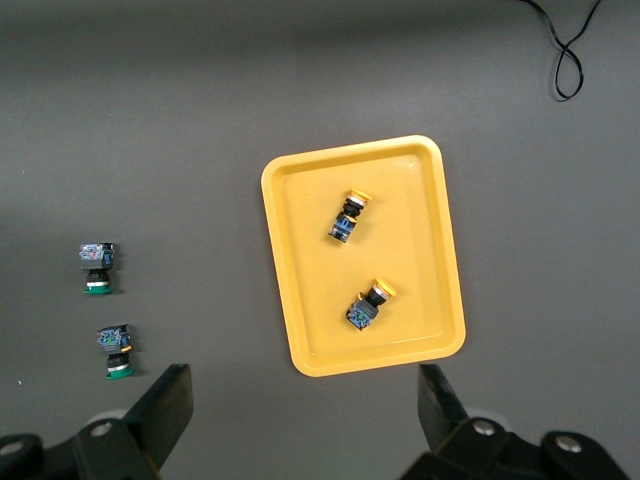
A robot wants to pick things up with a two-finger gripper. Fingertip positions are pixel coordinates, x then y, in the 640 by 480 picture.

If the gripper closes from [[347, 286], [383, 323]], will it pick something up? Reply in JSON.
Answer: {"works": true}

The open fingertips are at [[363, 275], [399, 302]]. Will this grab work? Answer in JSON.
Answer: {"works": true}

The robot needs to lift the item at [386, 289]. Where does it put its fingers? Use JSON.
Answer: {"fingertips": [[354, 289], [382, 312]]}

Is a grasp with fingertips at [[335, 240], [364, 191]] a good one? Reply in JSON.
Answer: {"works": true}

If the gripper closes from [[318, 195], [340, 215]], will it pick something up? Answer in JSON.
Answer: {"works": false, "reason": "finger_hits_object"}

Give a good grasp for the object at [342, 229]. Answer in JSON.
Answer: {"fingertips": [[334, 207], [362, 223]]}

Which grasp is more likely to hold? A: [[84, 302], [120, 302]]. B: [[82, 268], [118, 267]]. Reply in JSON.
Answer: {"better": "B", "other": "misses"}

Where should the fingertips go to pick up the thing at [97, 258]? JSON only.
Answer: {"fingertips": [[78, 263], [122, 264]]}

